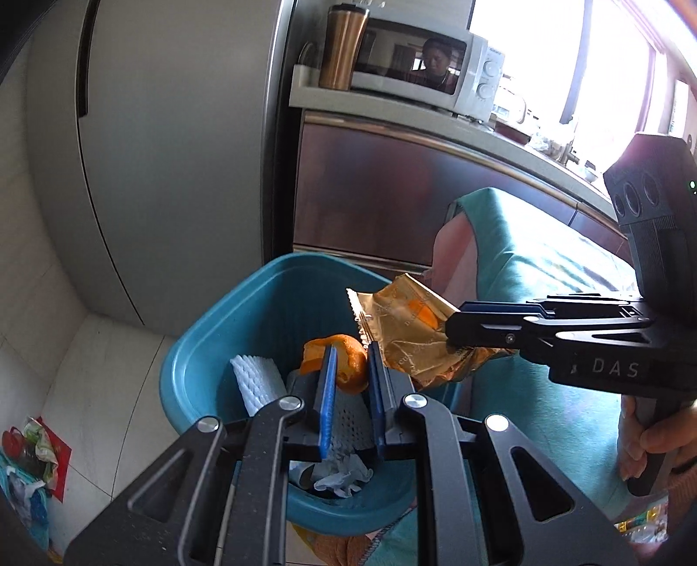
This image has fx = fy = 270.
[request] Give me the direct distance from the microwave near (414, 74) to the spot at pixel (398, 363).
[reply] 67.7 cm
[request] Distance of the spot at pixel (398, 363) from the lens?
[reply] 13.3 cm
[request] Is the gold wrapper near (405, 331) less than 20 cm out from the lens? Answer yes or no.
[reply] yes
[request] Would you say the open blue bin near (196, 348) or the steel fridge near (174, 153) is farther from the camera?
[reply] the steel fridge
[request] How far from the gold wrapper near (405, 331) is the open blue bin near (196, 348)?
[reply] 14.7 cm
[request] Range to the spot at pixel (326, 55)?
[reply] 38.9 cm
